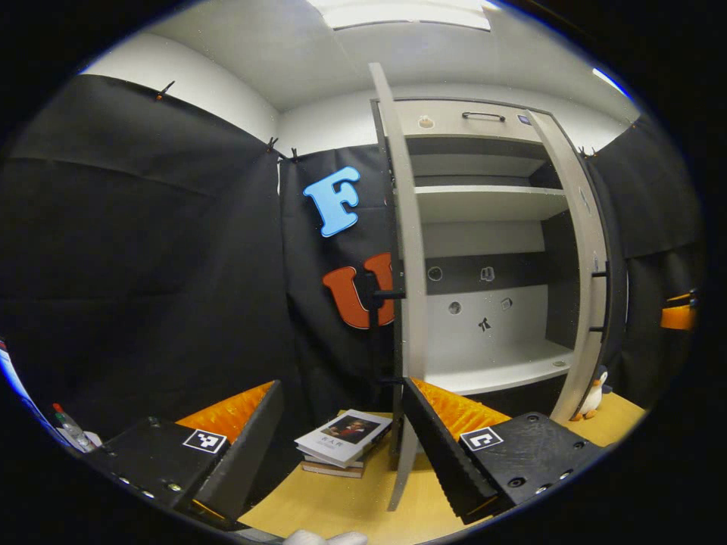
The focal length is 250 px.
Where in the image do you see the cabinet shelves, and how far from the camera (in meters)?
(494, 371), 0.458 meters

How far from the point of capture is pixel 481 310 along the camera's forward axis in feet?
2.054

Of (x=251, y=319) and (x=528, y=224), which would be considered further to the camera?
(x=251, y=319)

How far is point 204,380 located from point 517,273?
1.003 meters

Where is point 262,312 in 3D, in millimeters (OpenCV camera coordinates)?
(-381, 170, 860)

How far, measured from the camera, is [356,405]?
109.7 centimetres

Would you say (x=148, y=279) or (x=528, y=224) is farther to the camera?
(x=528, y=224)

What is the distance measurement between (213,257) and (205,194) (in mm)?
236

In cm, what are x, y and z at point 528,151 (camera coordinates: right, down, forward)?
(40.6, -33.3, 41.5)

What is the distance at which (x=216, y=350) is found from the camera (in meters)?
0.630

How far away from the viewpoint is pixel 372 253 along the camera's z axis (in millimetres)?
1026

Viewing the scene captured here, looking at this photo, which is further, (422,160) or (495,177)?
(495,177)

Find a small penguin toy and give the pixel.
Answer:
[593,393]

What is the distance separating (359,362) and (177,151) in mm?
1203

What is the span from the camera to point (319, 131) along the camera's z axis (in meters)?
1.381

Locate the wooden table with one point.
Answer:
(343,503)

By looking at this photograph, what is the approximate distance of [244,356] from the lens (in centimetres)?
73.9

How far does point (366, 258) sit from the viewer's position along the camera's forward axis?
1031 mm

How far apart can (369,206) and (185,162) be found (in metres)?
0.744

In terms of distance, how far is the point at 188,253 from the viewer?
573 millimetres
